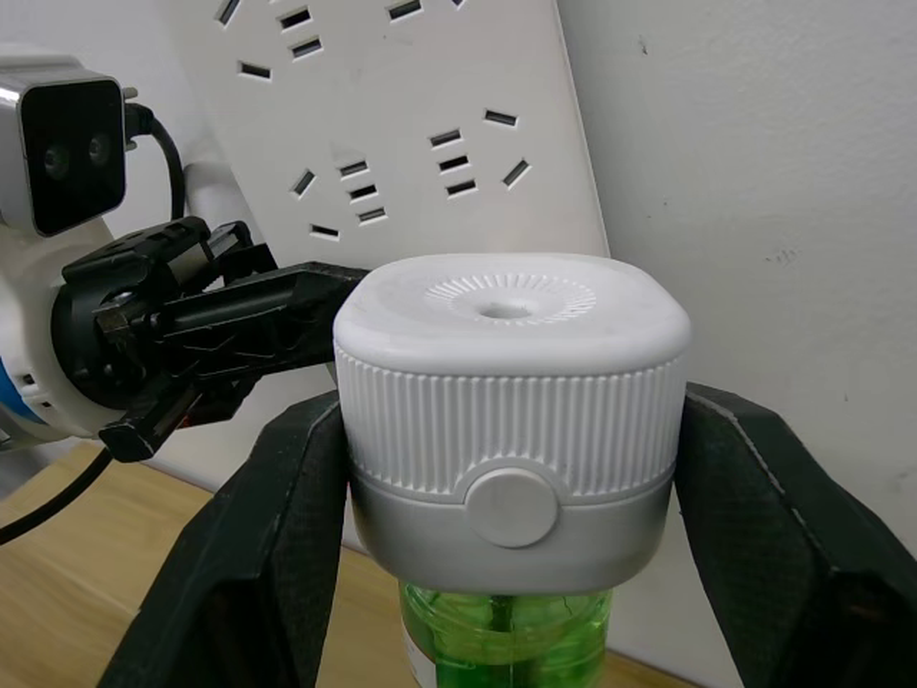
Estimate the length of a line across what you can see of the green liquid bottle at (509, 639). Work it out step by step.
Actual span ≈ 4.0 cm
Edge pixels: (405, 636), (604, 643)
Span in the image = √((604 − 405)² + (643 − 636)²) = 199 px
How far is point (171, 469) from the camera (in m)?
0.500
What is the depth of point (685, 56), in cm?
14.3
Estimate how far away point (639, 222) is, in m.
0.170
